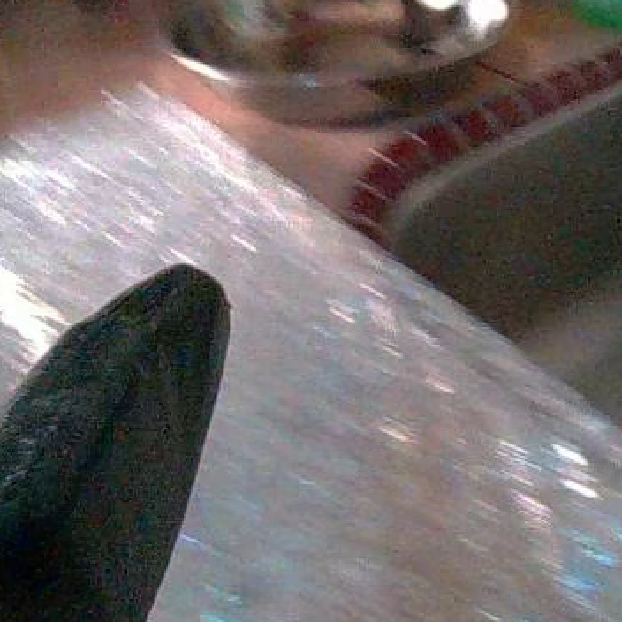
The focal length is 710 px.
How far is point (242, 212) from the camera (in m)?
0.224
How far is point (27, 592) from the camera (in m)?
0.056
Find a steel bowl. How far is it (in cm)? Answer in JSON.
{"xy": [299, 43], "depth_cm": 36.9}
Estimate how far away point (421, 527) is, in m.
0.131
